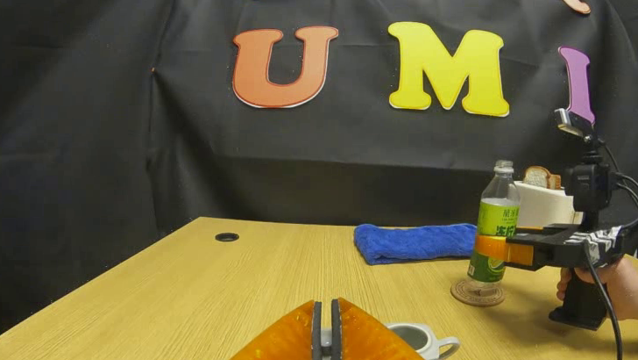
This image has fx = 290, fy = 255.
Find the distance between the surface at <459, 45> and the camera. ~62.9 cm.
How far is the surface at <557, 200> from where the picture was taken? ~41.9 cm.
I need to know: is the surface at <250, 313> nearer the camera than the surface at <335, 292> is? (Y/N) Y.
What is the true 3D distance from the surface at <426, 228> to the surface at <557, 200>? ~31.0 cm.
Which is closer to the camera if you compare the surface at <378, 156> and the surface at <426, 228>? The surface at <426, 228>.
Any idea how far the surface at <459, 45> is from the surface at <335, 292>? ~76.2 cm.
